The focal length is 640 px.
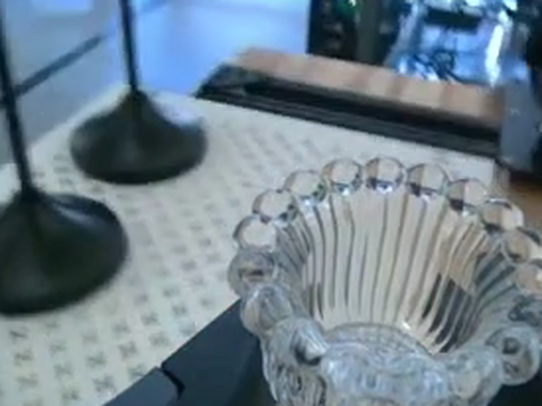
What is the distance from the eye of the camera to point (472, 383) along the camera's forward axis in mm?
71

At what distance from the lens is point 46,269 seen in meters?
0.249

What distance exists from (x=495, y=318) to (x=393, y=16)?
97.71 inches

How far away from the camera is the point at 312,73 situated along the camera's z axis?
800mm

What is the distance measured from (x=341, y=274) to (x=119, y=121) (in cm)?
25.6

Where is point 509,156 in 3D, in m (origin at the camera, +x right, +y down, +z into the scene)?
(0.235, -0.046, 0.615)

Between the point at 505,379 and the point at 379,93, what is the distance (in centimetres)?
70.7

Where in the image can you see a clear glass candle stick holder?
(389,292)

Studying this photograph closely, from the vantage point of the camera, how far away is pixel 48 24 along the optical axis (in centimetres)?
313.1

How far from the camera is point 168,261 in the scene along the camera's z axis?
27.8 cm

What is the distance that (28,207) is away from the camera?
10.00 inches

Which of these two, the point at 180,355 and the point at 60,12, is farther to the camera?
the point at 60,12

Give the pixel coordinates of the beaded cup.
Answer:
(381, 371)

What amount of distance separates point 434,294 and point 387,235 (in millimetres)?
11

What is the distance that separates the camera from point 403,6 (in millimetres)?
2640

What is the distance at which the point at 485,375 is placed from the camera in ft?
0.232

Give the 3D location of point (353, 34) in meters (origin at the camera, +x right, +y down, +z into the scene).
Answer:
(0.334, -0.673, 2.545)

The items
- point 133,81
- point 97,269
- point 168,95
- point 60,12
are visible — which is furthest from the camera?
point 60,12

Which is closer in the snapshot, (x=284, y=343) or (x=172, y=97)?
(x=284, y=343)
